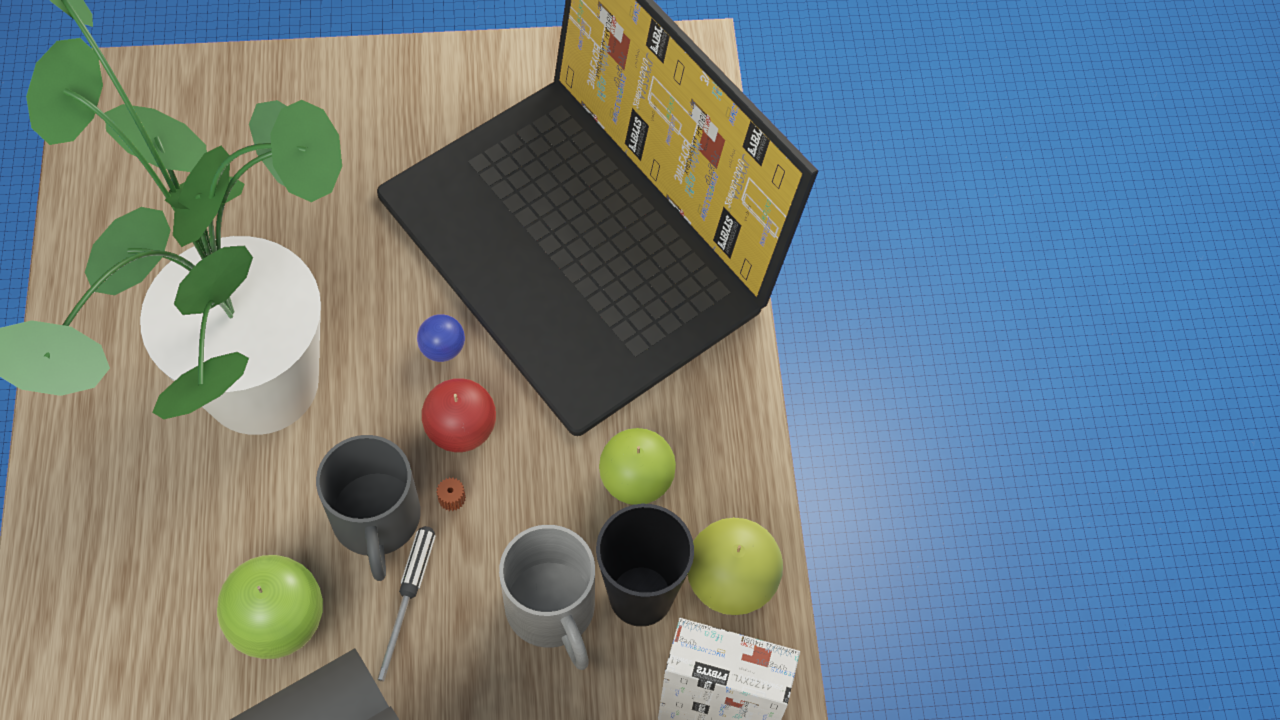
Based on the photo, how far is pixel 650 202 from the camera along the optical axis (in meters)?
1.483

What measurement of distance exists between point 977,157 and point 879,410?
0.465 m

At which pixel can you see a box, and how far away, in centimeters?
[725,676], 113.1 centimeters

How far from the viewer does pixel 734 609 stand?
127.0cm

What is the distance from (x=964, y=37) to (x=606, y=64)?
120.1 centimetres

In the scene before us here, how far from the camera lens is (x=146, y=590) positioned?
1.308 meters

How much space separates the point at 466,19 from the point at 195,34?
0.424 metres

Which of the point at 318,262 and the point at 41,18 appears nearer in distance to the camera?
the point at 318,262

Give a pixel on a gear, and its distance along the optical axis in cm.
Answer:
(451,494), 133.4 cm

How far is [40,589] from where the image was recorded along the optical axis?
1306 mm

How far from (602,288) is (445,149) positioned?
0.705 ft

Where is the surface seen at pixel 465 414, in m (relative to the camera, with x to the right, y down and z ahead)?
(-0.148, 0.046, 1.327)

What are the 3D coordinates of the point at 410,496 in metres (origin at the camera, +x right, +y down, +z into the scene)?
(-0.189, 0.112, 1.284)

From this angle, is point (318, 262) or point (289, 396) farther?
point (318, 262)

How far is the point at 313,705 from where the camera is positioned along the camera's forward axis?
1.048m

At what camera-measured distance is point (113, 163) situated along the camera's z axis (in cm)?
150.0

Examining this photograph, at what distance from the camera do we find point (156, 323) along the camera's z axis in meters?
1.275

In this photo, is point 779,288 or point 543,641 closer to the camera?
point 543,641

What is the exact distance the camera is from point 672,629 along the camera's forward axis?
1.306m
